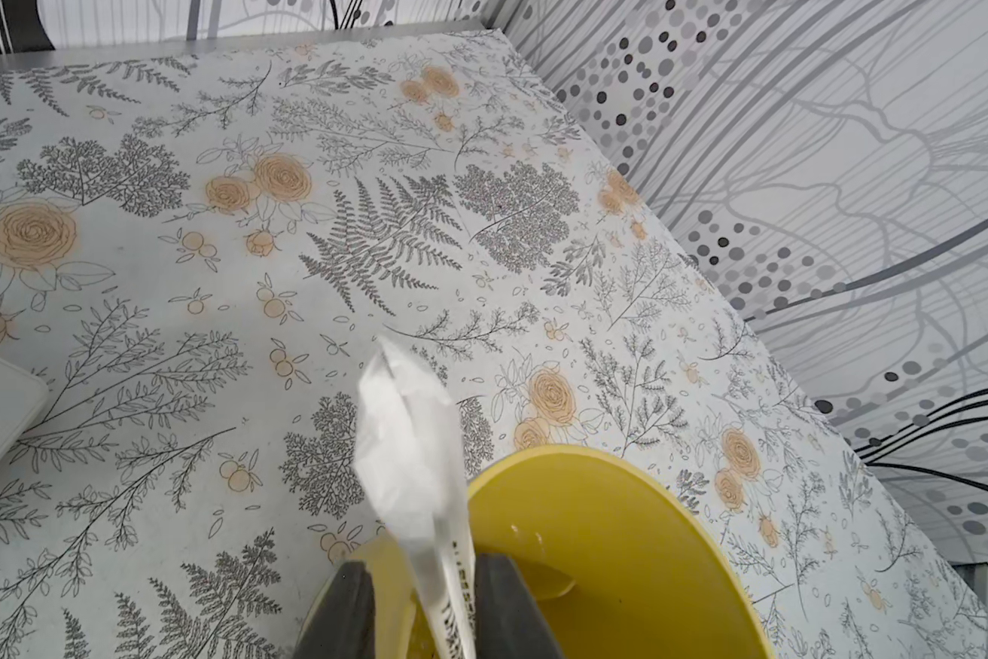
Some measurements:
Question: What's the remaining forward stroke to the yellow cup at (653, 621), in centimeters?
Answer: 4.5 centimeters.

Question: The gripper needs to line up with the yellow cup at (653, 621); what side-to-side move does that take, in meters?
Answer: That's 0.079 meters right.

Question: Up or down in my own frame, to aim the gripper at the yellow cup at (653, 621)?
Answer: Move down.

